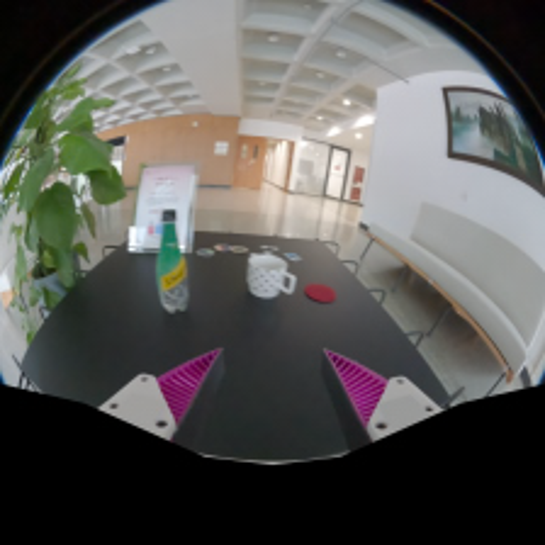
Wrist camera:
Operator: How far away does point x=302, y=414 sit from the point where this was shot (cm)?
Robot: 24.9cm.
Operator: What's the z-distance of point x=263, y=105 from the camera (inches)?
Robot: 200.1in.
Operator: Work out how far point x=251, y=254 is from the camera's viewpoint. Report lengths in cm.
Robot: 76.6cm.
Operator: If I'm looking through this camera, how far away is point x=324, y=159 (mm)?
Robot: 6995mm.
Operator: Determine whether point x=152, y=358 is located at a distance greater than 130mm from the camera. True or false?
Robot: True.
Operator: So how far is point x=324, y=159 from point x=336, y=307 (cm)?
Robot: 797.0cm.
